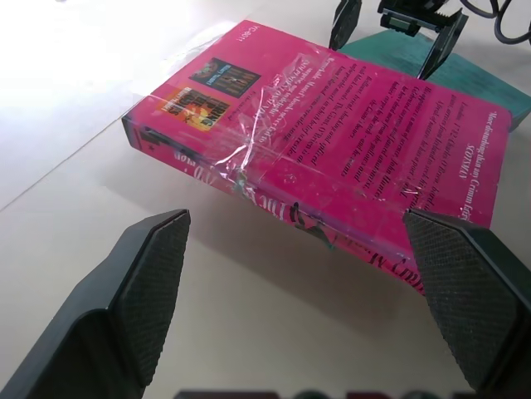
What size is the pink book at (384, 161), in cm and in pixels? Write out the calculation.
Actual size ≈ 22.9 cm
Edges: (190, 63), (491, 215)
Size in the image = √((491 − 190)² + (215 − 63)²) = 337 px
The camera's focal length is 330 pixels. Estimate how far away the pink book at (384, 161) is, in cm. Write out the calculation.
Depth = focal length × actual size / size in the image = 330 × 22.9 / 337 = 22.4 cm
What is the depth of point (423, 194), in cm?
19.1
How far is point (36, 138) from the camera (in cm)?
26.9
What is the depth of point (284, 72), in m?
0.25
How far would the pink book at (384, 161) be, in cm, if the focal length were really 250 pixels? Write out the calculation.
Depth = focal length × actual size / size in the image = 250 × 22.9 / 337 = 17.0 cm
